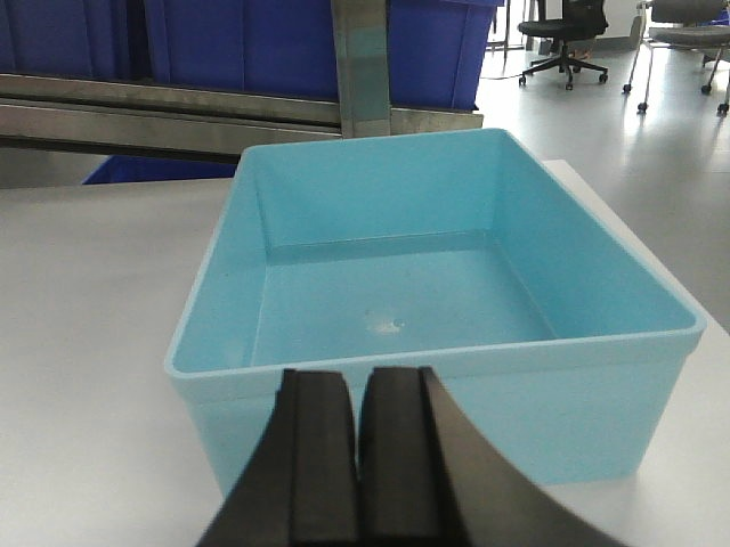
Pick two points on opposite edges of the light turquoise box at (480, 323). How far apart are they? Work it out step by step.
Physical span: about 24.5 cm
Edges: (189, 295), (697, 345)
Apparent span = sqrt((697 - 189)^2 + (345 - 295)^2) = 510 px
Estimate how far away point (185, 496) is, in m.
0.306
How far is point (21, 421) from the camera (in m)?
0.357
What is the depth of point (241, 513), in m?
0.071
